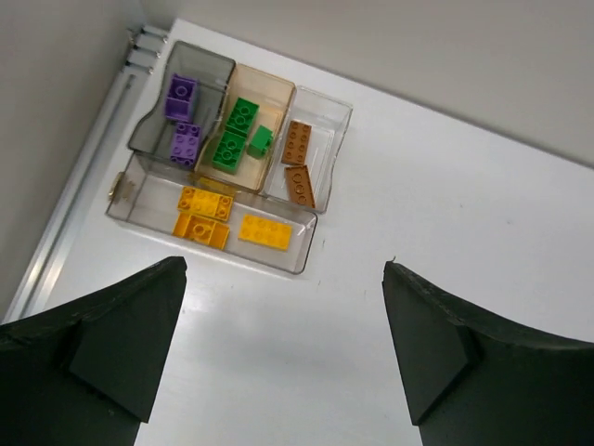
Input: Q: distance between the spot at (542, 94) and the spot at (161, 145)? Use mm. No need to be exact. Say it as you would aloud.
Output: five hundred thirty-two millimetres
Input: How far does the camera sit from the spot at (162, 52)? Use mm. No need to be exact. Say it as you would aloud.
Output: five hundred twenty-two millimetres
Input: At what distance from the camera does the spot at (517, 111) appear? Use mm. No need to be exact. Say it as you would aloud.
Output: five hundred fifty-four millimetres
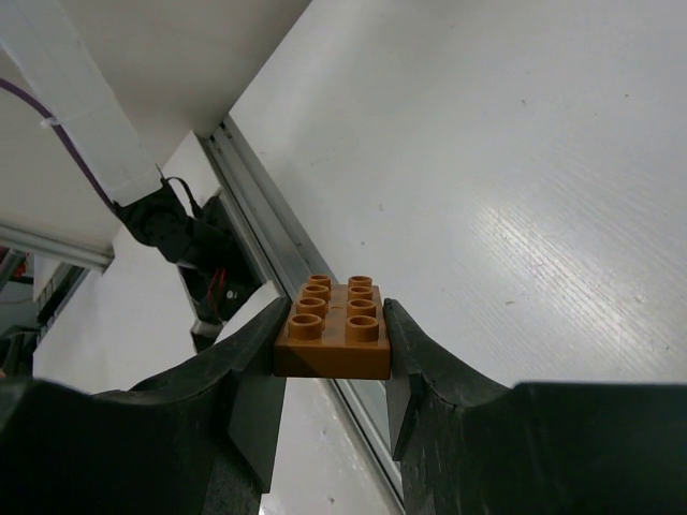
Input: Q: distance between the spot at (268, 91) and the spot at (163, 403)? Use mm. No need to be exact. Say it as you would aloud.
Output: six hundred forty-five millimetres
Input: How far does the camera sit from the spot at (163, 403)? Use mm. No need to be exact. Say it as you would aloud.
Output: fifty-six millimetres
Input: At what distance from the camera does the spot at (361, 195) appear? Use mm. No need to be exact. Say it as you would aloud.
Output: four hundred fifty millimetres
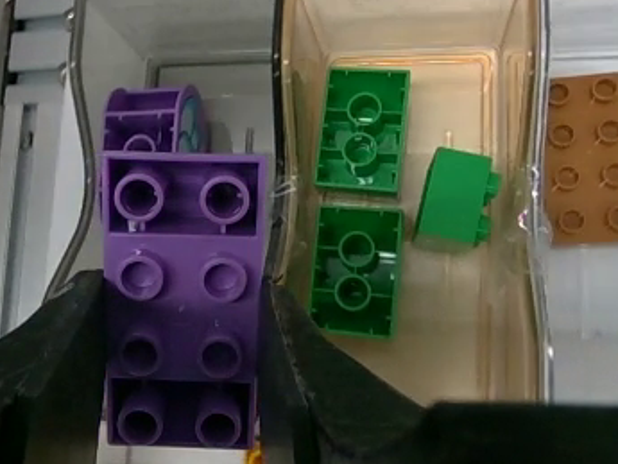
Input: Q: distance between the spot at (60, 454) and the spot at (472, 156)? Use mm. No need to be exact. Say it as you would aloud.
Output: one hundred eighty-eight millimetres
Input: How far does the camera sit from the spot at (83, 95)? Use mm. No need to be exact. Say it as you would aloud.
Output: two hundred fifty-seven millimetres
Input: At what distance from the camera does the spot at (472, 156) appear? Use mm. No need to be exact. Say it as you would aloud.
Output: two hundred fifty-two millimetres
